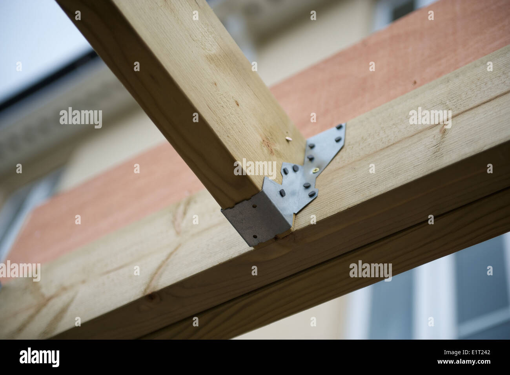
The timber joint located at [286, 194] is how far from the camera? Roughly is fine. Answer in a sentence.
From where the picture was taken, the timber joint located at [286, 194] is about 66 centimetres away.
